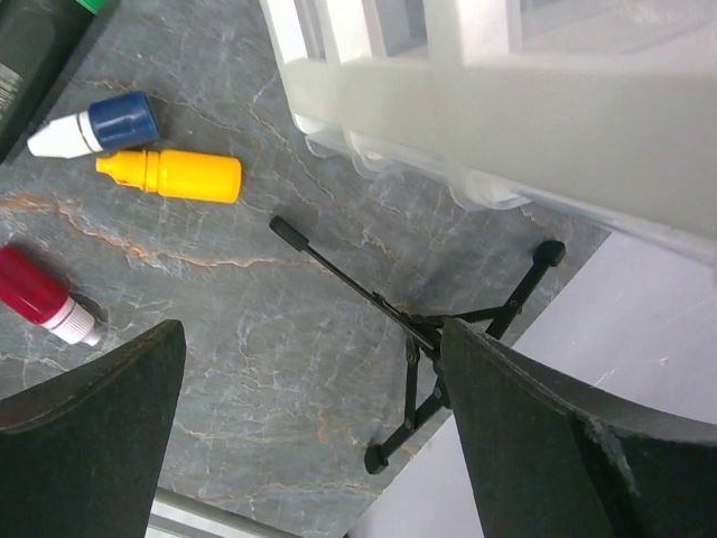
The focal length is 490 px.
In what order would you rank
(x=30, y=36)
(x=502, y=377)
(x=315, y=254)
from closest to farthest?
(x=502, y=377) < (x=30, y=36) < (x=315, y=254)

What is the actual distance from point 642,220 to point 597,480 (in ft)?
0.133

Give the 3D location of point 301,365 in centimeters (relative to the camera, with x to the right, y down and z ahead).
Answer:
(-3.5, 5.9, 29.1)

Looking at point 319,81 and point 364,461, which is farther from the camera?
point 364,461

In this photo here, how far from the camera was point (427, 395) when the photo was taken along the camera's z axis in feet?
1.115

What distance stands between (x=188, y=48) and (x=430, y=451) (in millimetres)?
320

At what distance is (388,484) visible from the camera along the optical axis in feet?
1.201

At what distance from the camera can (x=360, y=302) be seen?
29.2 cm

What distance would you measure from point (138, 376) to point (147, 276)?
140 millimetres

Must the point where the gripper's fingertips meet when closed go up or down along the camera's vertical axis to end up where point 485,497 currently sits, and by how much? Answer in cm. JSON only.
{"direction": "down", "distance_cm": 3.4}

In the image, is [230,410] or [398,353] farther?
[398,353]

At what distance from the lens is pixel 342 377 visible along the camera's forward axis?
0.307 metres

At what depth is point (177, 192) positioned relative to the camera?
20.8 cm

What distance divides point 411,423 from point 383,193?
13.8cm

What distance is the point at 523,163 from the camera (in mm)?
101

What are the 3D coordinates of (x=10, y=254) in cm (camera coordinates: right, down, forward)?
(-14.8, -0.6, 19.3)

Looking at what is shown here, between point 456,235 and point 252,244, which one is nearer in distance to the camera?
point 252,244

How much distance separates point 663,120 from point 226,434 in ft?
0.903

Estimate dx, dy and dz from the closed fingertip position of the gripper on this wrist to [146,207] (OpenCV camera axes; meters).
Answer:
(-0.085, -0.046, 0.071)

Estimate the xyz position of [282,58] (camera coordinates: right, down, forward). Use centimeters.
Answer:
(-3.4, -9.3, 21.2)

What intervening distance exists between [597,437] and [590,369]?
0.329 m

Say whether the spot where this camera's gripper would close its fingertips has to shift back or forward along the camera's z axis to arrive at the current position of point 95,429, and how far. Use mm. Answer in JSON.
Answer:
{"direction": "back", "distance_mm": 64}

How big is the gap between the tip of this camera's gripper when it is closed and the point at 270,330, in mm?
130

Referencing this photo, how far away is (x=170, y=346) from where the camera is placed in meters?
0.128

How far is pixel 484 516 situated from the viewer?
113mm

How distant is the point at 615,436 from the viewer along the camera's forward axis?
0.065m

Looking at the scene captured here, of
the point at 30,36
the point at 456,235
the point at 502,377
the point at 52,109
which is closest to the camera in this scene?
the point at 502,377
